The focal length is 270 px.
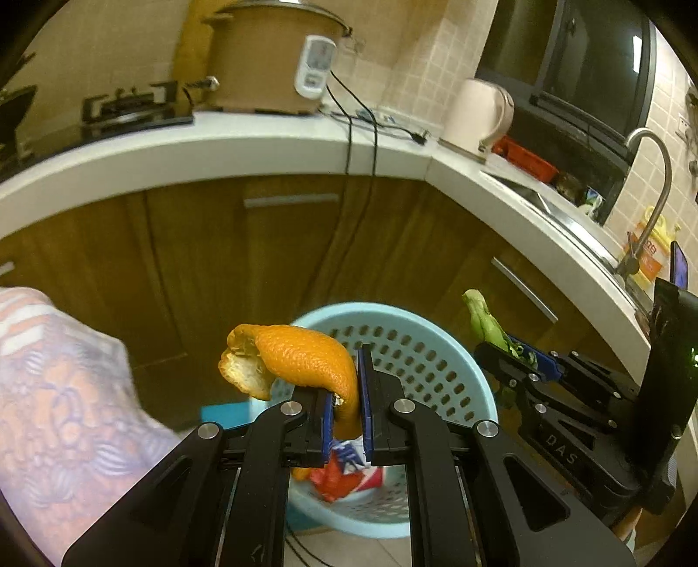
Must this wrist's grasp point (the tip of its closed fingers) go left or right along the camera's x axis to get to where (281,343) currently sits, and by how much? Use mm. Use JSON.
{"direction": "left", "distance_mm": 25}

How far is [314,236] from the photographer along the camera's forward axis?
431 millimetres

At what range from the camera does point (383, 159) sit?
37.1 centimetres

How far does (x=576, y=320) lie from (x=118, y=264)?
2.082 ft

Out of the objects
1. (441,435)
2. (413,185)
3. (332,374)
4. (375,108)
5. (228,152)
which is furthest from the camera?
(375,108)

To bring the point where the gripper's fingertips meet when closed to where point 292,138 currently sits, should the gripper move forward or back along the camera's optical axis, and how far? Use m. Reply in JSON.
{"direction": "forward", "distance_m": 0.146}

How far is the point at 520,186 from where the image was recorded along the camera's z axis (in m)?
0.54

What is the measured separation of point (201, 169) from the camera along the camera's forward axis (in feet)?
0.79

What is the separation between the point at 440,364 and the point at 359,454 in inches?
6.41

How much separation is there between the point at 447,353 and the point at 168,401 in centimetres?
61.4

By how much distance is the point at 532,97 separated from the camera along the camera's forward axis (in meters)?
0.62

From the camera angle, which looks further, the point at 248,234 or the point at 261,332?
the point at 248,234

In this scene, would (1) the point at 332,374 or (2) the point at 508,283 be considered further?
(2) the point at 508,283

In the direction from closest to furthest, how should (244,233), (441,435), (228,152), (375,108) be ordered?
(441,435), (228,152), (244,233), (375,108)

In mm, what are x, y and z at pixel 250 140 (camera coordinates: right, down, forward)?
(-110, -166, 251)

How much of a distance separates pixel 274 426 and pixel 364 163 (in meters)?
0.37

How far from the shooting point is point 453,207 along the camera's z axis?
42.6 cm

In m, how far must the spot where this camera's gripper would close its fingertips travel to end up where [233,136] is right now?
0.26

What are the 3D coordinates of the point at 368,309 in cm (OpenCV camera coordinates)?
(2.4, 2.5, 33.3)

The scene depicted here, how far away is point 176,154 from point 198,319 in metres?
0.29

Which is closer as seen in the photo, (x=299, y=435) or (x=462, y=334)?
(x=299, y=435)

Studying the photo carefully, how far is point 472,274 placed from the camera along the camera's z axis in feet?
1.40

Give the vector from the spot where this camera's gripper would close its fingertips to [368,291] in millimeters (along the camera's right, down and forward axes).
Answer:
(47, -30, 511)

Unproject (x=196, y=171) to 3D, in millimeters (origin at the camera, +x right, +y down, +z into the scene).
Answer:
(-168, -130, 240)

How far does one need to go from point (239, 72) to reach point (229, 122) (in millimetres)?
137

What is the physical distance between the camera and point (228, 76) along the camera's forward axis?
311 mm

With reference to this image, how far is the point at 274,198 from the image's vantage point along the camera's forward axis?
33.5 centimetres
